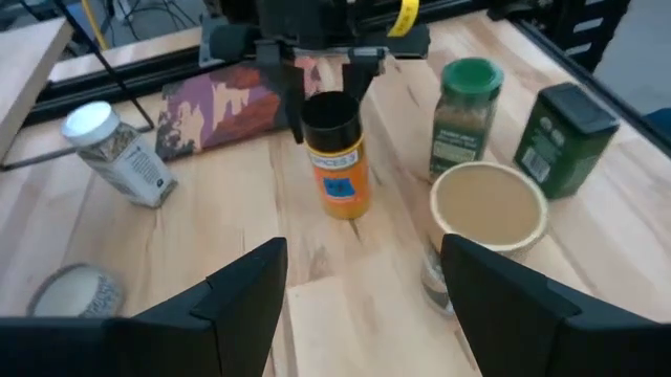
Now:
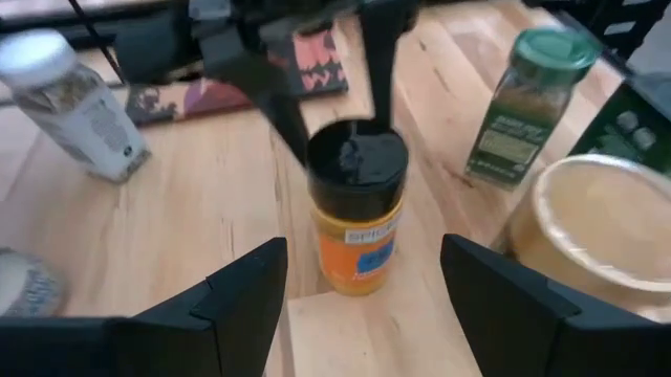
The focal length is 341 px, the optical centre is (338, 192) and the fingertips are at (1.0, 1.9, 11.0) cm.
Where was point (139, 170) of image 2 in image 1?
[170, 196]
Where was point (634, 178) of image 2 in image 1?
[506, 176]
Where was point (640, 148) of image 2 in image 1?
[557, 145]
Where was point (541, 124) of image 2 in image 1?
[473, 134]
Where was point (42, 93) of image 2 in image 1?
[97, 148]
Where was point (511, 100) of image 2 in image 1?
[446, 117]
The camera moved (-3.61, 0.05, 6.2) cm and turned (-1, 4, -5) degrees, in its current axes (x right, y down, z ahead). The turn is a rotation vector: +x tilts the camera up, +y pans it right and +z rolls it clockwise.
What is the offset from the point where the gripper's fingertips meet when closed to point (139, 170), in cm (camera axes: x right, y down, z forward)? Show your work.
Same point in image 1: (170, 196)
Lens distortion: small
Corrected for the turn = (170, 196) rotated by (1, -4, 5) degrees = (140, 174)
Disparity in y = 174 − 170 = 4 px, too small to triangulate
Depth ≈ 28.8 cm
Right of the camera = (x − centre x) × depth ÷ focal length = (139 − 338) × 28.8 ÷ 341 = -16.8 cm
Down from the camera = (y − centre y) × depth ÷ focal length = (170 − 192) × 28.8 ÷ 341 = -1.9 cm
Offset = (right, down, depth) − fingertips = (-16.8, -1.9, 28.8) − (1.0, 1.9, 11.0) = (-17.8, -3.8, 17.8) cm
Would the fingertips close on that exact spot? no
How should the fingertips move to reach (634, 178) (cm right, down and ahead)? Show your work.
Same point in image 1: (506, 176)
Lens distortion: small
Corrected for the turn = (506, 176) rotated by (1, -4, 5) degrees = (478, 184)
Disparity in x = 478 − 634 = -156 px
Pixels from centre = 478 − 338 = 140 px
Depth = (focal length × move right − pixels from centre × move ahead) ÷ disparity = (341 × (-3.61) − 140 × 6.2) ÷ (-156) = (-1231.01 − 868) ÷ (-156) = -2099.01 ÷ (-156) = 13.5 cm
Right of the camera ≈ 11.9 cm
Down from the camera ≈ -0.5 cm
Offset = (right, down, depth) − fingertips = (11.9, -0.5, 13.5) − (1.0, 1.9, 11.0) = (10.9, -2.4, 2.5) cm
Would the fingertips close on that exact spot? no
